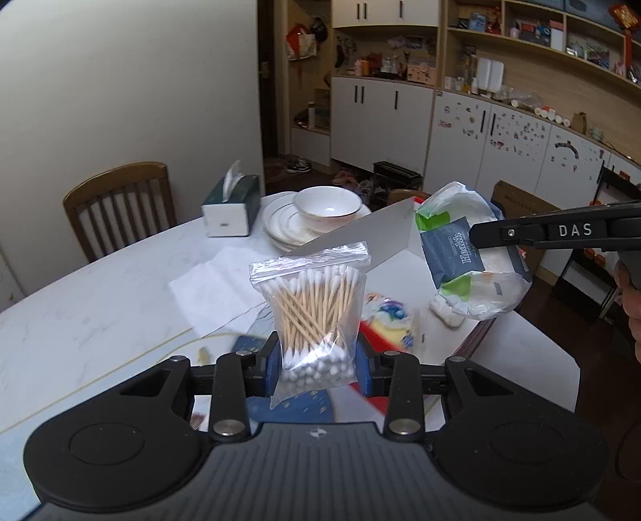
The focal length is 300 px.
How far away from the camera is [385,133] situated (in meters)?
2.128

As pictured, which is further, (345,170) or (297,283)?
(345,170)

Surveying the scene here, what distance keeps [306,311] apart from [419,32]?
249.6cm

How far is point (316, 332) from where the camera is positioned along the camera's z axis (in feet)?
0.481

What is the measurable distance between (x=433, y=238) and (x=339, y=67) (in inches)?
104.50

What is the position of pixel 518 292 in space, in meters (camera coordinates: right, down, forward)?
(0.150, 0.019, 0.186)

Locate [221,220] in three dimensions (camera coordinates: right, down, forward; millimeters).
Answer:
(-181, -89, 547)

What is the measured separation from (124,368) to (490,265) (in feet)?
1.414

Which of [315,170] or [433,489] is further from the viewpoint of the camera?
[315,170]

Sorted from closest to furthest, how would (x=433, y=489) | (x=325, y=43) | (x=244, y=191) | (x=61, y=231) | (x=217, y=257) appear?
(x=433, y=489)
(x=217, y=257)
(x=244, y=191)
(x=61, y=231)
(x=325, y=43)

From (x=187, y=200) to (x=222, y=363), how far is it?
1.293 m

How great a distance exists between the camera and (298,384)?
135 mm

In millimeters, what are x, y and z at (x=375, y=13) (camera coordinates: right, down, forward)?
(440, -1901, 1610)

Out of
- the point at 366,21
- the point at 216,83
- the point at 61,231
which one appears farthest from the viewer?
the point at 366,21

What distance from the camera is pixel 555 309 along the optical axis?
4.602ft

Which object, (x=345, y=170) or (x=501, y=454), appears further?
(x=345, y=170)

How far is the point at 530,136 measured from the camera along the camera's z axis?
1307mm

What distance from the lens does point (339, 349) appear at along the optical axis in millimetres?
139

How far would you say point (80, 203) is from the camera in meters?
0.852

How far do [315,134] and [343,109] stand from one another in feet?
1.582

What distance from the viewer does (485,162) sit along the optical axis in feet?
5.312

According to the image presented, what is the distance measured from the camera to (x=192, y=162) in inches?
45.26

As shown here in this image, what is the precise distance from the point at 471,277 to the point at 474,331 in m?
0.080
